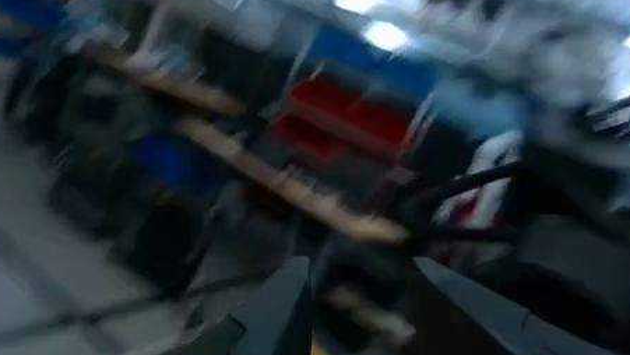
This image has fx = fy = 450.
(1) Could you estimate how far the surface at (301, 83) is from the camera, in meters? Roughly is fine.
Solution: 3.8
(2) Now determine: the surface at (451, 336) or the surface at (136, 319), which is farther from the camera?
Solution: surface at (136, 319)
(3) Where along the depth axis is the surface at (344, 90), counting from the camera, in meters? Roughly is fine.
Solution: 3.8
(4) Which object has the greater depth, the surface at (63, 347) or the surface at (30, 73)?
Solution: surface at (30, 73)
